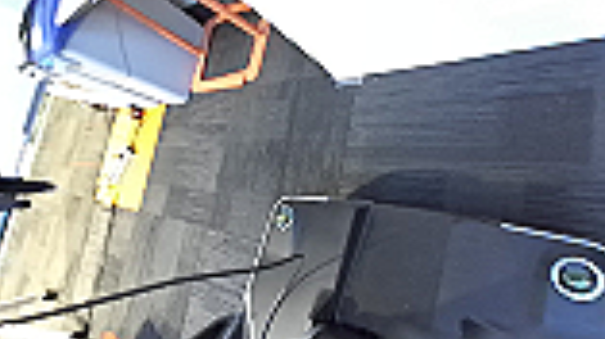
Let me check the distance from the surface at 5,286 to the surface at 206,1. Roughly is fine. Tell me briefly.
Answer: Estimated: 2.9 metres.
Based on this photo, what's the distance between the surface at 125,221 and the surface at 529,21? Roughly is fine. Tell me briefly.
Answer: Roughly 1.9 metres in a straight line.
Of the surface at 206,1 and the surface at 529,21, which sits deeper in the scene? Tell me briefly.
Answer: I think the surface at 206,1.
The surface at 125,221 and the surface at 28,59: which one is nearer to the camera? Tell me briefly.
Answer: The surface at 28,59, I think.
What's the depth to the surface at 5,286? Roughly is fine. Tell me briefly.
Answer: Close to 2.6 metres.
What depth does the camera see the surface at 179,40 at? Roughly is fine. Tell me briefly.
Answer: 1.6 metres or so.
